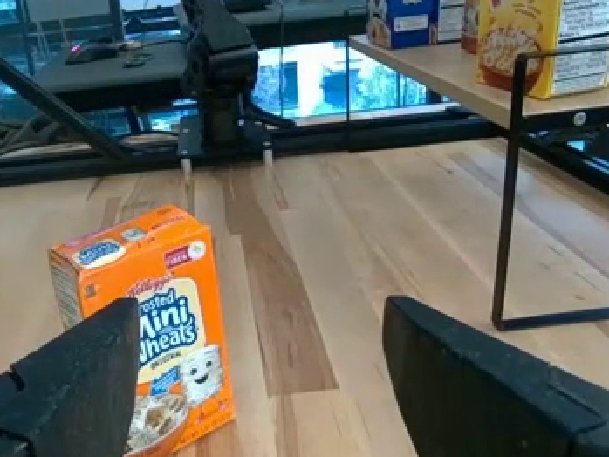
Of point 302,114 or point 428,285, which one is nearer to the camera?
point 428,285

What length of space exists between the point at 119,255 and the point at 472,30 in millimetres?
406

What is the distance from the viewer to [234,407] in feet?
1.112

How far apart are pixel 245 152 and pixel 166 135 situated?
6.42 inches

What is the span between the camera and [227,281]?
0.472 m

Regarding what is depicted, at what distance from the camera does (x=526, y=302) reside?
0.439 meters

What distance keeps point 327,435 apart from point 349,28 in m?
0.967

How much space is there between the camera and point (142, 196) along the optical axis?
0.658 meters

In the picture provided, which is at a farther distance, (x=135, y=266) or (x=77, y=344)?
(x=135, y=266)

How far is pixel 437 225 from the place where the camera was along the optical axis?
55.9 cm

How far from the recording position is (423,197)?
623 millimetres

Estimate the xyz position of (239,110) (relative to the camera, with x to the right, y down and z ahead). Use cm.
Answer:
(-8.8, -15.7, 75.1)

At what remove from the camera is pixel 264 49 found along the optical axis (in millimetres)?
1149

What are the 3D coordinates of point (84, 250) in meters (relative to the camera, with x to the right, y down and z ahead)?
(-0.105, 0.010, 0.259)

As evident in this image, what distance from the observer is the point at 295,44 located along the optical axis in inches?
45.13

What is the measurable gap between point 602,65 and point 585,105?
1.34 inches

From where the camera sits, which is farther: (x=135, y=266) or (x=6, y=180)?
(x=6, y=180)

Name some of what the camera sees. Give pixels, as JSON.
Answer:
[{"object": "lone orange box", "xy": [149, 335]}]
